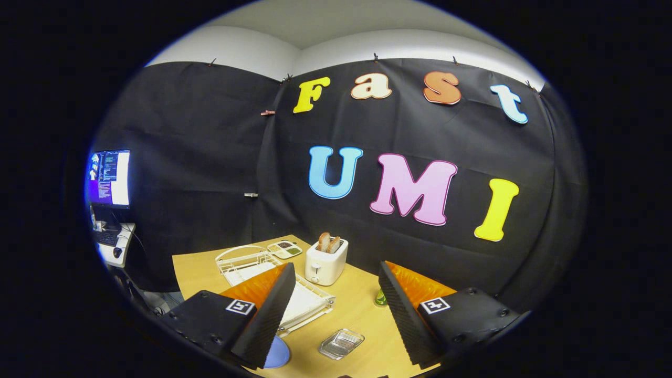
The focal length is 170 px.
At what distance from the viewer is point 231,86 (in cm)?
74.0

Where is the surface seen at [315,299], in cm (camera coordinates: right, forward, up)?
(-8.3, 47.7, -40.0)

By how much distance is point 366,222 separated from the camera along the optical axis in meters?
0.78

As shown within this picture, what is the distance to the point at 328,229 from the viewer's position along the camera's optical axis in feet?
2.96

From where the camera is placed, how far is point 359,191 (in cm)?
79.1

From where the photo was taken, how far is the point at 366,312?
0.44m

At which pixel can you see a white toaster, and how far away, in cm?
(325,261), 55.1 cm

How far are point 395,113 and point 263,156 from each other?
89.0 centimetres

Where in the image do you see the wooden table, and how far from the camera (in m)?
(362, 315), 0.423 m

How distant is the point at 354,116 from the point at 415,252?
2.581 ft

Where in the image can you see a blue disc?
(277, 353)

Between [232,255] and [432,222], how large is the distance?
0.89 m

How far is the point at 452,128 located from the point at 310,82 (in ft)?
3.09

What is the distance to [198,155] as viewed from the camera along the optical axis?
0.73m

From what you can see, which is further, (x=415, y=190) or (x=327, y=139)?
(x=327, y=139)

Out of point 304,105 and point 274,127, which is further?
point 274,127

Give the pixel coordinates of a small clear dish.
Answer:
(341, 344)

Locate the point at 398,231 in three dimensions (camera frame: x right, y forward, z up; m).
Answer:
(0.250, 0.703, -0.176)

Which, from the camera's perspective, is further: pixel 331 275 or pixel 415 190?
pixel 415 190

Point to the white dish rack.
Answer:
[294, 299]

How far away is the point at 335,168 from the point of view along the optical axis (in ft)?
2.79

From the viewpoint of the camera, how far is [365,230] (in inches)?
30.89
